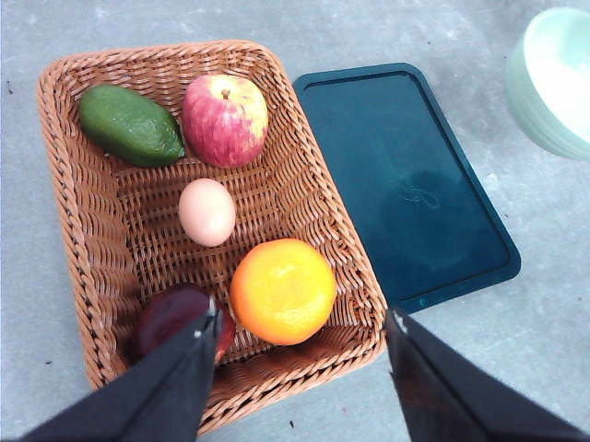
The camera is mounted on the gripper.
After an up-down flip of the picture, where would the green fruit at (122, 120) sit relative to the apple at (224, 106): right or left? Answer: left
In a copy of this image mirrored left-to-right, is the green fruit at (122, 120) to the left or right of the apple? Answer: right
From which side should air be blown at the egg at (206, 204) to move it away from the photo's middle, right or left? Answer: right
If the camera had to face away from the egg at (206, 204), which way would it rotate, right or left? Answer: right
